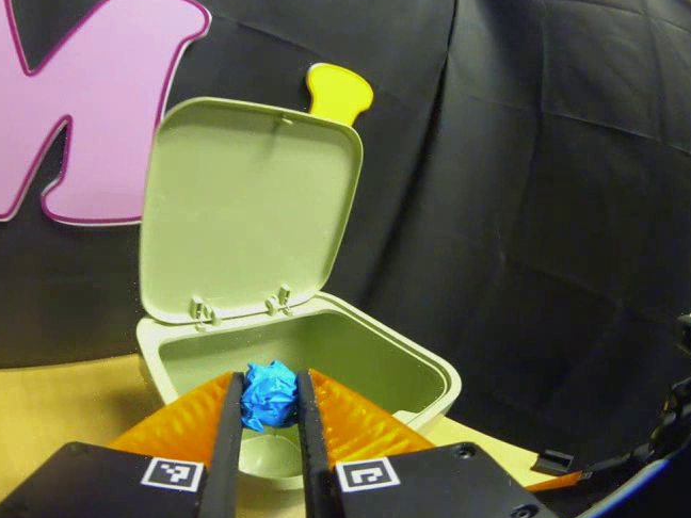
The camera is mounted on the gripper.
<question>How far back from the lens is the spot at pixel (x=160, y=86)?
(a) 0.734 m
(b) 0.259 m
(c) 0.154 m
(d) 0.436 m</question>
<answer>b</answer>
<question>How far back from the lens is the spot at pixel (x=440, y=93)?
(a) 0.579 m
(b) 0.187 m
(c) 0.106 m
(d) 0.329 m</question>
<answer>a</answer>
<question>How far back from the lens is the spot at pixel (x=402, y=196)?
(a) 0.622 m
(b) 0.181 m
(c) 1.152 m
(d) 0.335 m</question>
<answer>a</answer>
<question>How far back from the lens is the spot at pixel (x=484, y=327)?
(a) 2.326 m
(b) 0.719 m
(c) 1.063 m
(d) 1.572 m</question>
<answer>b</answer>
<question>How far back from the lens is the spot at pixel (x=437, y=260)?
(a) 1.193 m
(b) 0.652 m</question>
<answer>b</answer>
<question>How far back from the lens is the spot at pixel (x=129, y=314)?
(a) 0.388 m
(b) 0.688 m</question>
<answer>a</answer>
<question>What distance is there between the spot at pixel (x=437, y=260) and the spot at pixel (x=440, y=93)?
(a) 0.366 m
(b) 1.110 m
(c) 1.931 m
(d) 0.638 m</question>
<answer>a</answer>
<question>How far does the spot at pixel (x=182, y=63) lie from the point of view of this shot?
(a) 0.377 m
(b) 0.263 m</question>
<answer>b</answer>
